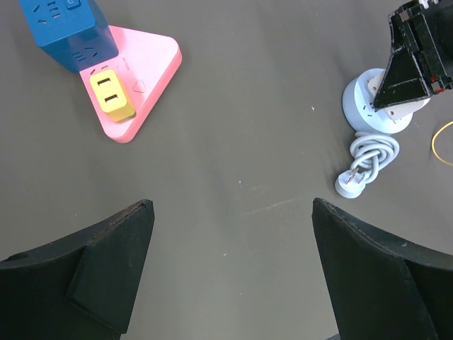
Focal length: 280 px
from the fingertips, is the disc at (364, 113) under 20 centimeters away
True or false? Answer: false
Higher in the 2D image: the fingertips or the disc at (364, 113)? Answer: the disc at (364, 113)
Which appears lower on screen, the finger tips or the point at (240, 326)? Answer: the point at (240, 326)
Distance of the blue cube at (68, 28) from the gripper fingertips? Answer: around 23.8 centimeters
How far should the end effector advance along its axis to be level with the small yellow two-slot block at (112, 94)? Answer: around 14.4 centimeters
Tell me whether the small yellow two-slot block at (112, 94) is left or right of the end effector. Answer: left
